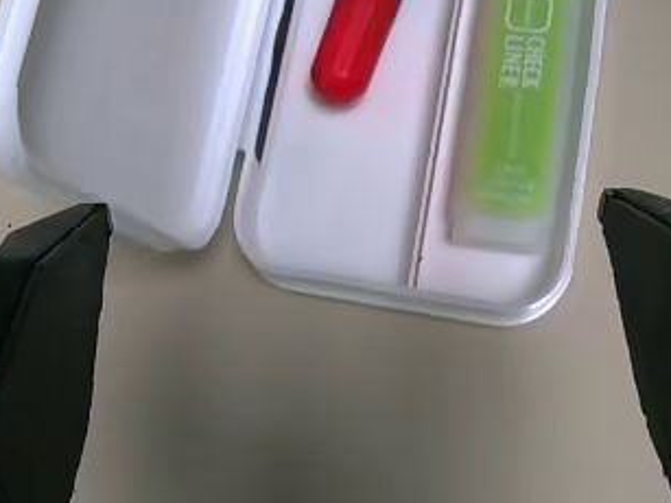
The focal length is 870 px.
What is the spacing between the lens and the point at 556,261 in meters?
0.218

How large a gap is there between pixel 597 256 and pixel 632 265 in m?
0.110

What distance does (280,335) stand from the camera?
0.224 metres

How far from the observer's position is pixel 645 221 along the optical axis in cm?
11.0

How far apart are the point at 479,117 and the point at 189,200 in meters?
0.077

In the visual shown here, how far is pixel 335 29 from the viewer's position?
22.9cm

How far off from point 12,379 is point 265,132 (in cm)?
15.4

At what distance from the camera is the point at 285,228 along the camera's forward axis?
228 mm

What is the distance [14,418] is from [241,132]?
0.148 m

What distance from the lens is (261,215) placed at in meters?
0.230

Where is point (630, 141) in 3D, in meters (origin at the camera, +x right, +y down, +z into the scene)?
(0.077, -0.029, 0.229)

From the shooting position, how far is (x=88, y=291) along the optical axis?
0.373 ft

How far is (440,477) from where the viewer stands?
0.212 meters

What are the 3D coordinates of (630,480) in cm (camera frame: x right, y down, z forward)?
(6.9, 5.3, 20.8)

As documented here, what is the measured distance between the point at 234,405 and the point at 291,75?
0.090 metres

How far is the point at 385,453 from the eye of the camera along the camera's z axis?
21.5cm

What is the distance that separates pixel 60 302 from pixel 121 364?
12.7cm

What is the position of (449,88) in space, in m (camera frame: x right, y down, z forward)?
(0.031, -0.044, 0.234)
